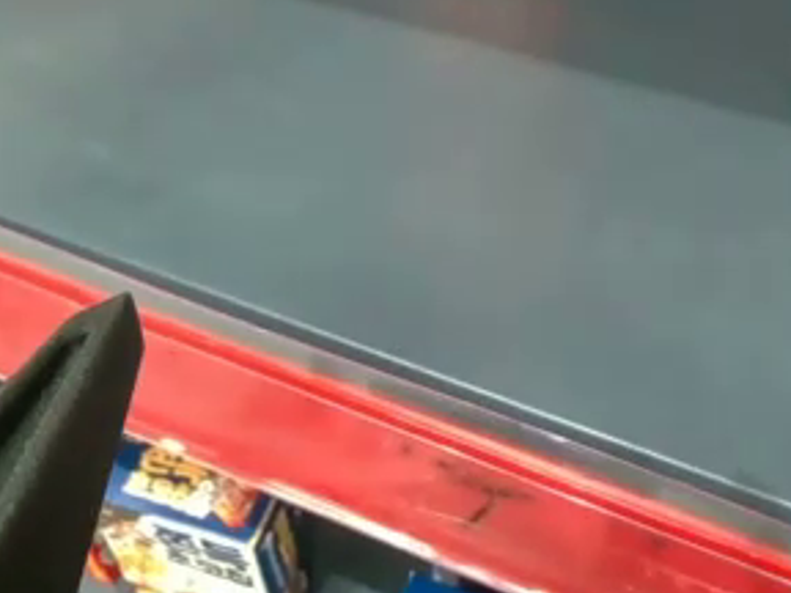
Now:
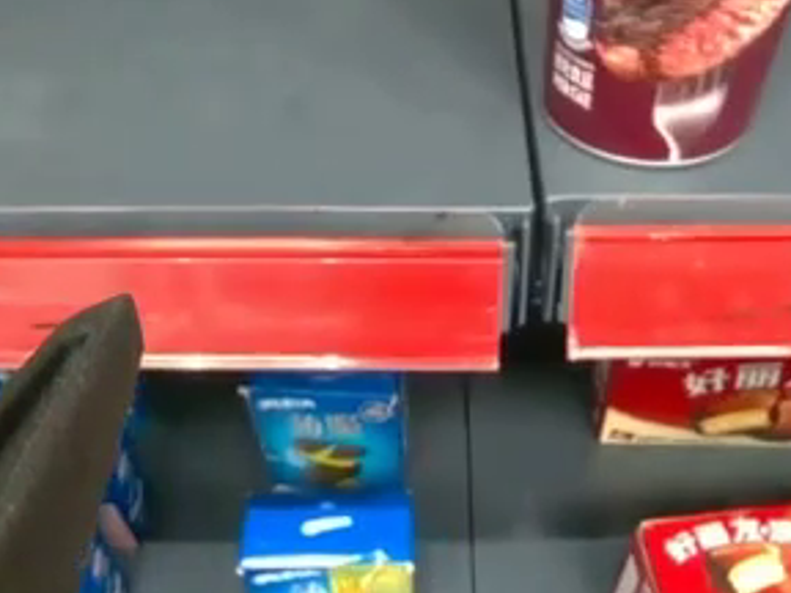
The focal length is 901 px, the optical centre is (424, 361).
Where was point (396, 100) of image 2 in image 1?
out of view
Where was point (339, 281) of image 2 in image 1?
out of view
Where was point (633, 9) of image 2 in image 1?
out of view
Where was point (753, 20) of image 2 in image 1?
out of view
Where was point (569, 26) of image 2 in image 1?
out of view
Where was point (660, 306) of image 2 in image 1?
out of view
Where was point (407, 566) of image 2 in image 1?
out of view
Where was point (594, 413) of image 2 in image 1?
out of view
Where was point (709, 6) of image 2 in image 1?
out of view
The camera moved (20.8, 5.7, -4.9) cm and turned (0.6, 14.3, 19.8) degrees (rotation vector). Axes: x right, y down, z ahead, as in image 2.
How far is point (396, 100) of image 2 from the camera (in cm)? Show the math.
In image 1: out of view, so can't triangulate
Depth by eye: about 28.6 cm
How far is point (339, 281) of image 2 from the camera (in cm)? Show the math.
In image 1: out of view, so can't triangulate
Depth by eye: about 25.9 cm
